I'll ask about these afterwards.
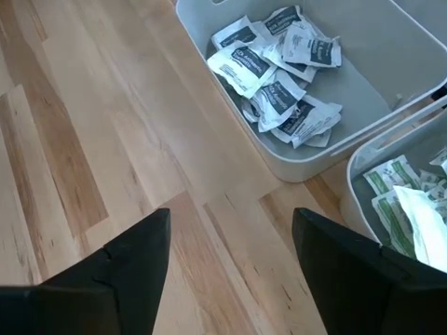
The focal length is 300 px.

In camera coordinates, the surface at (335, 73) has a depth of 11.9 inches.
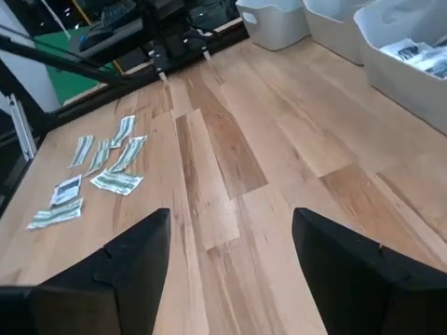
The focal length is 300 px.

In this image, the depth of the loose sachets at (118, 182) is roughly 16.3 inches.
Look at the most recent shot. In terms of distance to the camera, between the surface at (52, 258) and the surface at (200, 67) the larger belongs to the surface at (200, 67).
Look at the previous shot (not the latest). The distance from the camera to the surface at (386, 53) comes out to 10.1 inches.
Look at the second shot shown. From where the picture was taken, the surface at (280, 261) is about 9.6 inches away.
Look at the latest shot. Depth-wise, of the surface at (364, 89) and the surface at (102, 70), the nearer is the surface at (364, 89).
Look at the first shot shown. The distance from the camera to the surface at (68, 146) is 13.2 inches.
